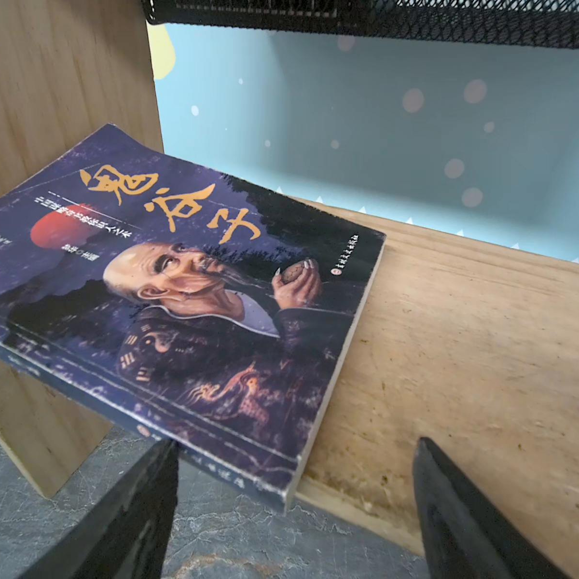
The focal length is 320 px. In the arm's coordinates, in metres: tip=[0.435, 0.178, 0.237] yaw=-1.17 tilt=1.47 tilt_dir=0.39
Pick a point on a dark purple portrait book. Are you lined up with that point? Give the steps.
Dark purple portrait book: pixel (153, 282)
Spot straight below the gripper: (290, 464)
Error right in the image ~ -0.061 m
Error up in the image ~ 0.068 m
Image right, in the arm's axes = (cos(yaw), sin(yaw)) = (cos(-1.17), sin(-1.17)) = (0.390, -0.921)
Image up, in the arm's axes = (-sin(yaw), cos(yaw)) = (0.921, 0.390)
Move = error right * image right + error up * image up = -0.061 * (0.390, -0.921) + 0.068 * (0.921, 0.390) = (0.039, 0.083) m
New position = tip + move = (0.435, 0.178) + (0.039, 0.083) = (0.474, 0.261) m
Distance to move = sqrt(0.039**2 + 0.083**2) = 0.092 m
Lined up (within 0.02 m)? 0.092 >= 0.02, so no
